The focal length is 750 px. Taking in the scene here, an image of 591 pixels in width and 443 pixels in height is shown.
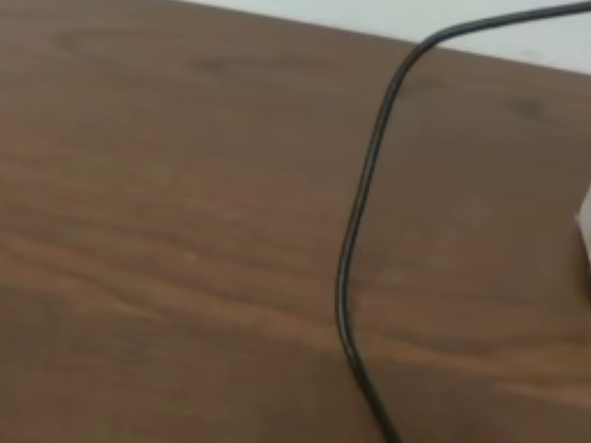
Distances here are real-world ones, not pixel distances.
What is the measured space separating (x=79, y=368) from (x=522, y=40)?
0.448 m

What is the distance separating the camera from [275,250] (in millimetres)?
365

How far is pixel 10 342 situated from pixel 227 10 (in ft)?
1.226

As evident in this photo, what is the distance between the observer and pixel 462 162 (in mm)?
445

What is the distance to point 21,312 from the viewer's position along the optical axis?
0.318 metres

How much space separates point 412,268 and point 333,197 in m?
0.065

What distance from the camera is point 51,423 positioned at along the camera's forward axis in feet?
0.907

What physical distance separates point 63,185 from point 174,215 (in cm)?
6.2

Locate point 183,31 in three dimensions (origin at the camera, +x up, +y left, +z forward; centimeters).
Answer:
(14.4, 8.4, 55.6)

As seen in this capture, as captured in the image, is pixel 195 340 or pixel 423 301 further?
pixel 423 301

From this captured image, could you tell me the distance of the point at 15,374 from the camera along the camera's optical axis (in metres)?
0.291

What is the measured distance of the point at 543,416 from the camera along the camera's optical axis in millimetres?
300

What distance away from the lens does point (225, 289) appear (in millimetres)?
341

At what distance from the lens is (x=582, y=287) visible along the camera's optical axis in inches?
14.36

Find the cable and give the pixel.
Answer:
[358, 218]

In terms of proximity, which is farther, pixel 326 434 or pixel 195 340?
pixel 195 340

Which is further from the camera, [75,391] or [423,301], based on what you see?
[423,301]

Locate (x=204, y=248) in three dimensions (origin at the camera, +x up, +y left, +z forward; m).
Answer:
(-0.012, 0.043, 0.361)
